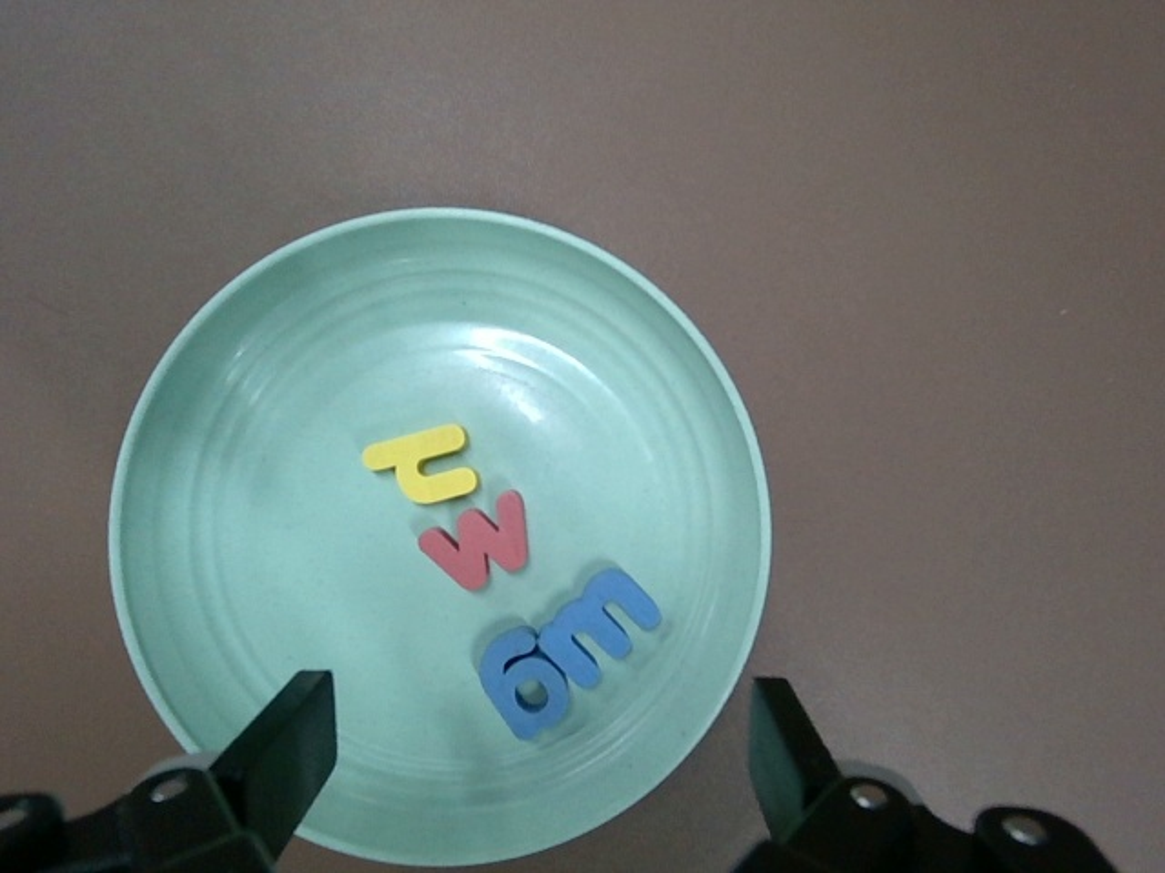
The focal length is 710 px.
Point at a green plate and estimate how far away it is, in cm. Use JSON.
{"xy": [273, 455], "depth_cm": 23.1}
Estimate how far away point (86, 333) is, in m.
0.236
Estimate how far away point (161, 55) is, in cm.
23.9
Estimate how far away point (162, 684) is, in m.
0.212
